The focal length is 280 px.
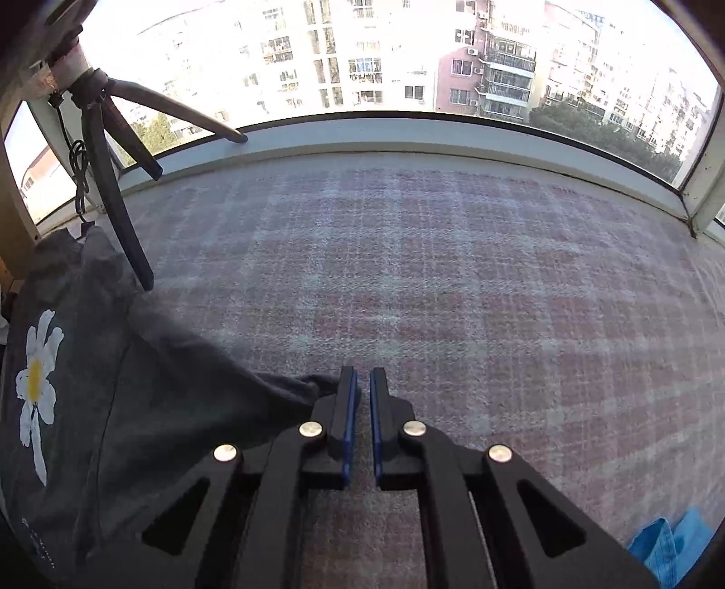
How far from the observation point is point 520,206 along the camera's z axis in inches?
7.31

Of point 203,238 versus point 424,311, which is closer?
point 424,311

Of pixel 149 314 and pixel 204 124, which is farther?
pixel 204 124

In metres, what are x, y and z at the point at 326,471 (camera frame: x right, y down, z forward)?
(-0.010, 0.045, 0.065)

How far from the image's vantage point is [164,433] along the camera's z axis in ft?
0.381

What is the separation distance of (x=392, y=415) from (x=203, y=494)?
0.212ft

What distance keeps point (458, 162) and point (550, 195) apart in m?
0.088

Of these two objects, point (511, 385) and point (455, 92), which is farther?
point (455, 92)

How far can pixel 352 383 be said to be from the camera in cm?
10.6

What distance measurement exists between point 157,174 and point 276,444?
1.077 feet

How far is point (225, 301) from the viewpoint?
0.165 meters

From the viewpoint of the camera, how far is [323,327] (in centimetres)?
15.1

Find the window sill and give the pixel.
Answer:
[408, 136]

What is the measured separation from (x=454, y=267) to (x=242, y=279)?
0.136 meters

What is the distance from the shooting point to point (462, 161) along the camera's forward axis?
215 millimetres

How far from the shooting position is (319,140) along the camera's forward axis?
0.748 feet

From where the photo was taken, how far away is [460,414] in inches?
4.84

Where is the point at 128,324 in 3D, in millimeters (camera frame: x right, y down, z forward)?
(-172, 16, 149)

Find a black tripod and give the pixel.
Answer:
(113,200)
